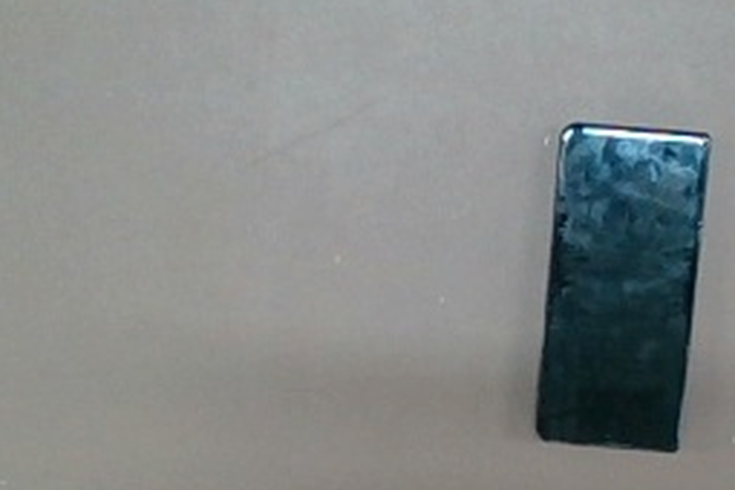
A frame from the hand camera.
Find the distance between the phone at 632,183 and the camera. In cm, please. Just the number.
54.0
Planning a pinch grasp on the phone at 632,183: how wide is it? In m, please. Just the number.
0.071
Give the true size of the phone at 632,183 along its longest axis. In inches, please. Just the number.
6.2
